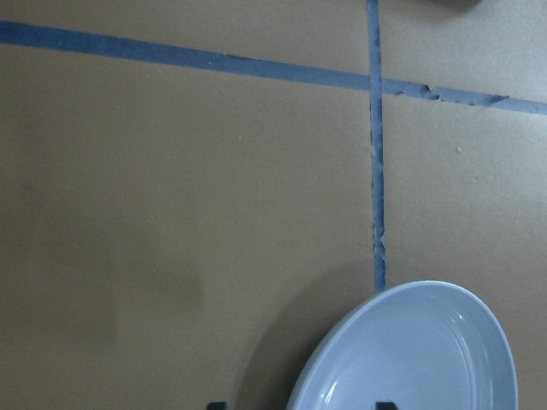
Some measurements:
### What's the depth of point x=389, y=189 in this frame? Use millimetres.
267 millimetres

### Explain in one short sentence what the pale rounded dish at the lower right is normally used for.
It is normally used for holding or serving food.

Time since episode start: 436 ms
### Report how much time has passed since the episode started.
436 ms

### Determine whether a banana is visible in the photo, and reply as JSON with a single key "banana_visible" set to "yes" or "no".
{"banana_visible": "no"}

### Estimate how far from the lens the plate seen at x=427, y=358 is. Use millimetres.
277 millimetres

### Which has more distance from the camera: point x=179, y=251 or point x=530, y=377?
point x=530, y=377

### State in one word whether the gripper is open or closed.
Open

